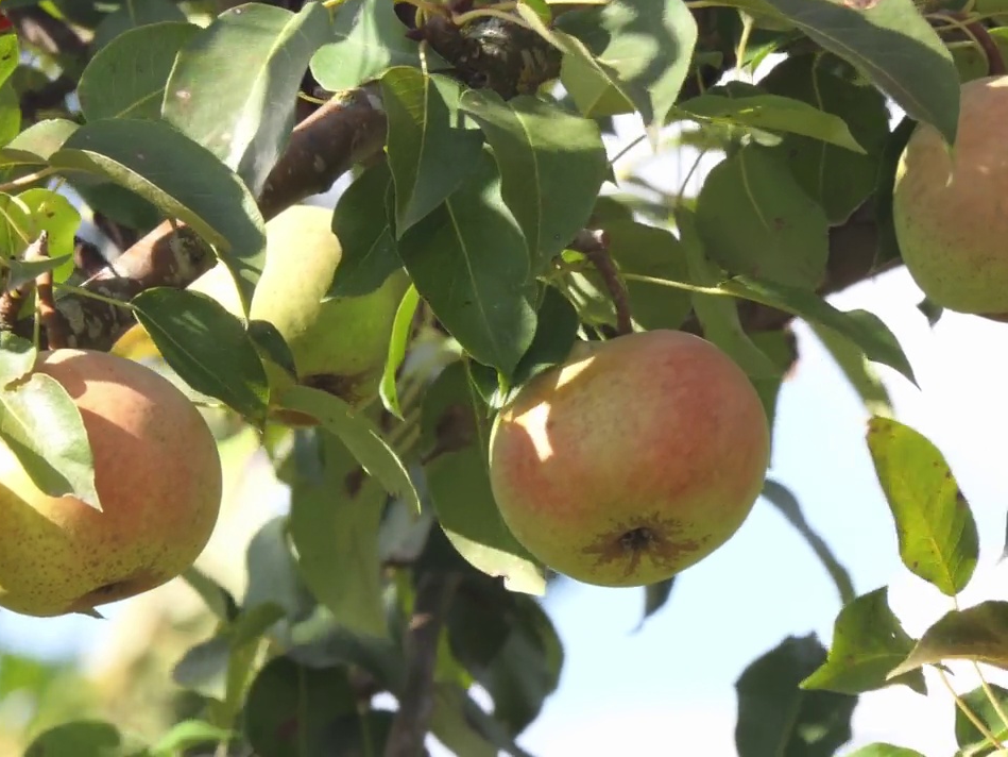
Input: What gripper opening do I need for the ripe pear located at (307, 315)? I need it in inches. Leave out the unit.
Output: 2.3
Input: How far apart are the ripe pear located at (307, 315) and the branch located at (191, 253) in real space, point to point? I need it in inches. Leave out the unit.
Output: 1.9
